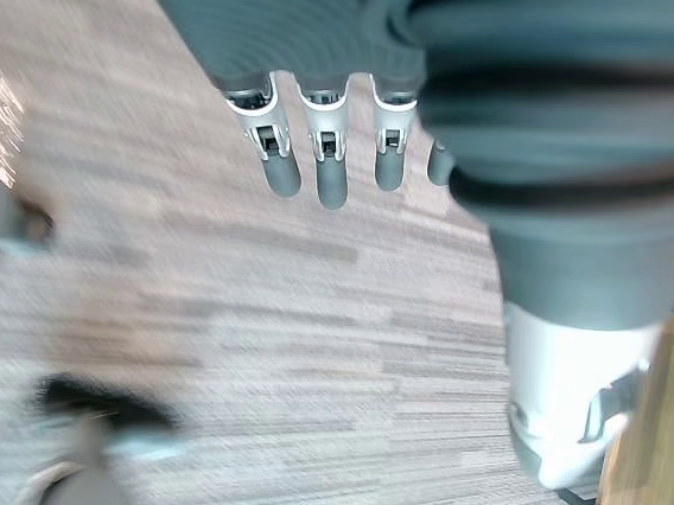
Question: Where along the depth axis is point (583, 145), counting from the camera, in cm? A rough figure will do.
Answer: 4 centimetres

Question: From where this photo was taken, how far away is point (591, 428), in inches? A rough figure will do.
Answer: 3 inches

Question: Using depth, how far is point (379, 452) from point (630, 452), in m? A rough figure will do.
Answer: 0.68 metres

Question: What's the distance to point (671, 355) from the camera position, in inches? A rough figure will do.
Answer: 33 inches

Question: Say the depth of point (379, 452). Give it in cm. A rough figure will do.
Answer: 71 centimetres

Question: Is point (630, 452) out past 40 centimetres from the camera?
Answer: Yes

